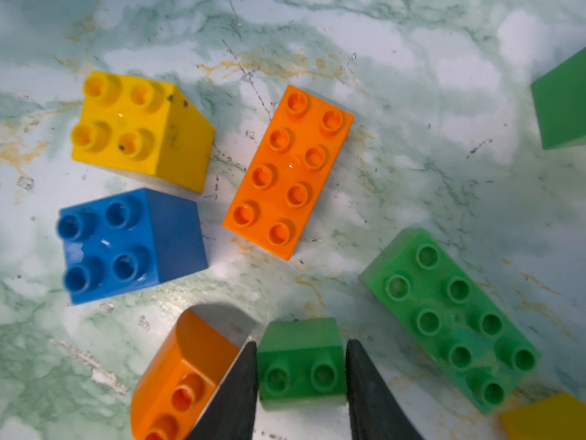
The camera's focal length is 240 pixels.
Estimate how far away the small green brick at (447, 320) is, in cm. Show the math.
Actual size ≈ 3.1 cm
Opposite edges: (421, 345), (480, 290)
Apparent size = √((480 − 421)² + (345 − 290)²) = 81 px
Depth = focal length × actual size ÷ apparent size = 240 × 3.1 ÷ 81 = 9.2 cm
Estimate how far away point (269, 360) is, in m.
0.085
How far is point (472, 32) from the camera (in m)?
0.125
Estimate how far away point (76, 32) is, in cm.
13.4
